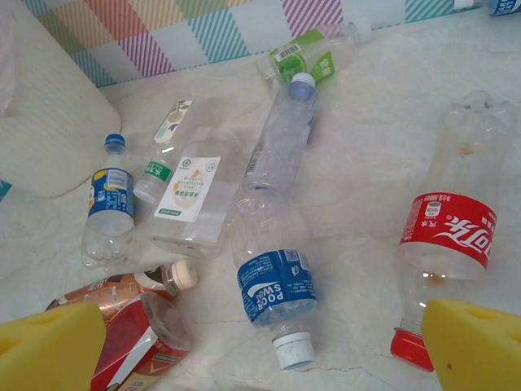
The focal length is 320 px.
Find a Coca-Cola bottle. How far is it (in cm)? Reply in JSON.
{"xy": [444, 248], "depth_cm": 22.9}
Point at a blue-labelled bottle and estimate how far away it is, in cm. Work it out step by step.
Pixel: (107, 234)
Edges: (90, 198), (132, 204)
Span in pixels = √((132 - 90)² + (204 - 198)²) = 42 px
Physical span ≈ 5.4 cm
Depth = focal length · physical span / span in pixels = 320 · 5.4 / 42 = 41.1 cm
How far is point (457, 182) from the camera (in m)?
0.263
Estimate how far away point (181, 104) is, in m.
0.457
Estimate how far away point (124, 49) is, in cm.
64.7
